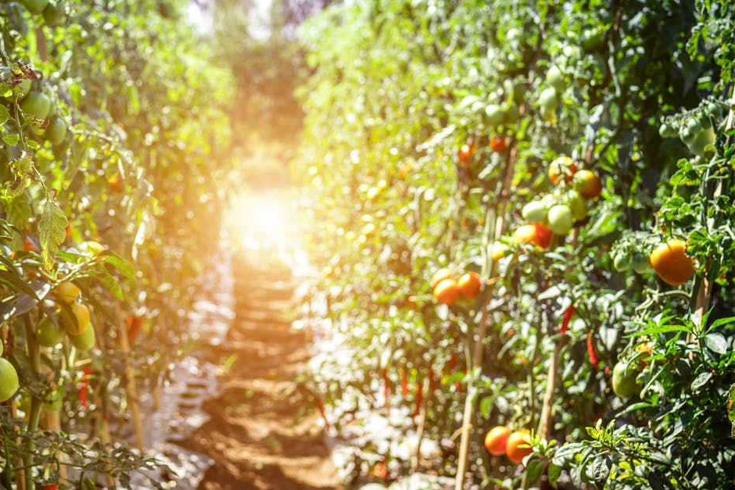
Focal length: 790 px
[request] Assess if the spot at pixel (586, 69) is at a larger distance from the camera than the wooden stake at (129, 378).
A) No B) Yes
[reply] A) No
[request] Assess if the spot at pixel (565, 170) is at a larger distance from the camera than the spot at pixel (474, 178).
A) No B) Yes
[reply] A) No
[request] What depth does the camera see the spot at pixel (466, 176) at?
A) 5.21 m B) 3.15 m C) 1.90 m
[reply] C) 1.90 m
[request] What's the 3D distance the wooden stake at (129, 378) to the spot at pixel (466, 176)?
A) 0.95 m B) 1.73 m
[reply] A) 0.95 m
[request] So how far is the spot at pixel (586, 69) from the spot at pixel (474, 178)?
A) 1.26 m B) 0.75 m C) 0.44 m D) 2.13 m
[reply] C) 0.44 m
